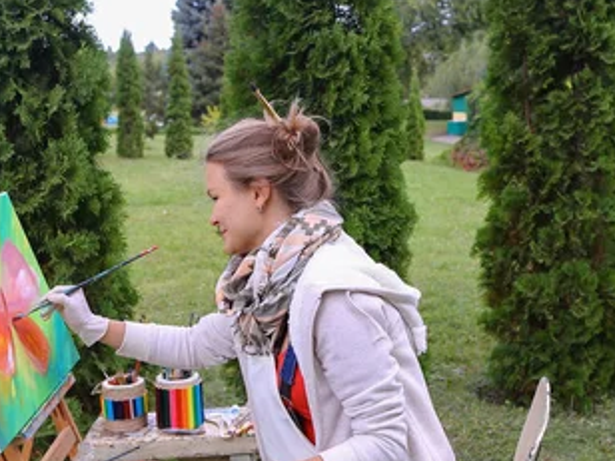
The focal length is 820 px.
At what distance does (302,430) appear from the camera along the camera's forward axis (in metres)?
1.99

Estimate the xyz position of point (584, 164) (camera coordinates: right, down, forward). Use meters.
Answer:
(1.57, -0.38, 4.55)

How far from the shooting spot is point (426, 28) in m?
31.4

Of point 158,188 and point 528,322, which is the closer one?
point 528,322

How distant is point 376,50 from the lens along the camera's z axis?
4.08 m

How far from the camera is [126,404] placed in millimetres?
2662

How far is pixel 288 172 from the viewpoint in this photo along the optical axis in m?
2.05

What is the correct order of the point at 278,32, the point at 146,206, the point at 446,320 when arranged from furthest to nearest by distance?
the point at 146,206, the point at 446,320, the point at 278,32

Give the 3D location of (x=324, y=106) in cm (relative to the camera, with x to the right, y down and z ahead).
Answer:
(9, -60, 403)

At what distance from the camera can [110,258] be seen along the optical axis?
3.57 metres

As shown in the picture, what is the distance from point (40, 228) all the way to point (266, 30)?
59.7 inches

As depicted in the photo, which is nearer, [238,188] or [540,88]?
[238,188]

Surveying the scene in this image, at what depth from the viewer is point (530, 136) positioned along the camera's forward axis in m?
4.62

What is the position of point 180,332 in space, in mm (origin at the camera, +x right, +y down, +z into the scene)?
(-367, 299, 2483)

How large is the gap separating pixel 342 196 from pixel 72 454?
190 cm

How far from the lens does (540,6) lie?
4613 mm

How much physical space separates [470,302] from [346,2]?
3840 mm

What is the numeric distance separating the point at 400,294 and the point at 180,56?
64.5ft

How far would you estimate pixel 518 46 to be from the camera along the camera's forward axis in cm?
470

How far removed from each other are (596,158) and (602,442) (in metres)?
1.57

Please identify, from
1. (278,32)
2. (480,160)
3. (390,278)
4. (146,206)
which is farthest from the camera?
(480,160)

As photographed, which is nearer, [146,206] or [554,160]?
[554,160]

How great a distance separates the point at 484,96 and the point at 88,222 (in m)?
2.51
